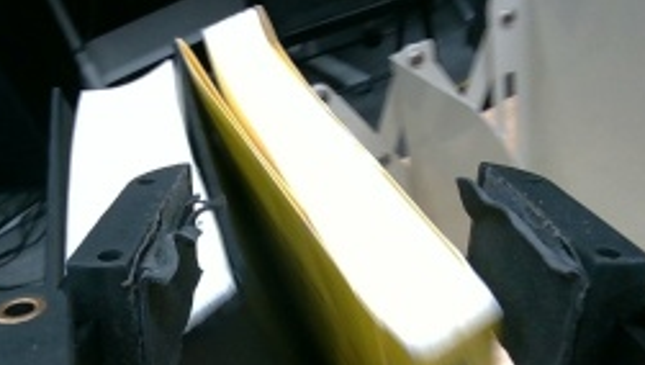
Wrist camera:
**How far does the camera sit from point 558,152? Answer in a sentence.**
Measured from the camera, point 558,152 is 33.6 cm away.

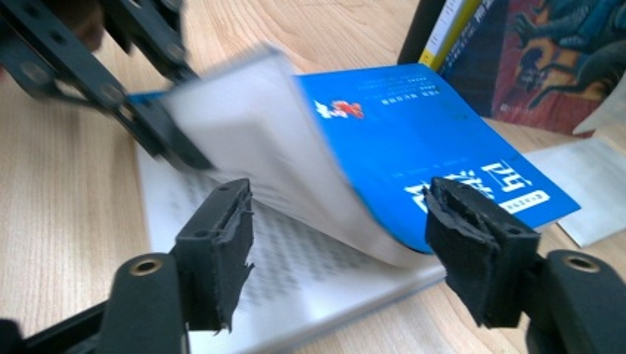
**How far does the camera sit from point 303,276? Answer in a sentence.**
Measured from the camera, point 303,276 is 16.3 cm away.

